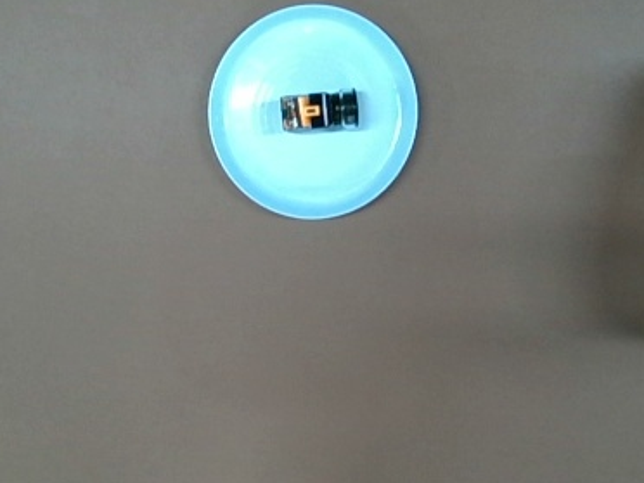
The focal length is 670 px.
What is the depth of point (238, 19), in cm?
59.7
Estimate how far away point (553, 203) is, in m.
0.61
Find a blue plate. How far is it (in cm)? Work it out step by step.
Location: (302, 51)
Opposite edges: (312, 6), (312, 218)
Size in the image = 218 - 6 = 212 px
True size ~ 18.5 cm
Depth = focal length * true size / size in the image = 670 * 18.5 / 212 = 58.5 cm
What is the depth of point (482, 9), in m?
0.59
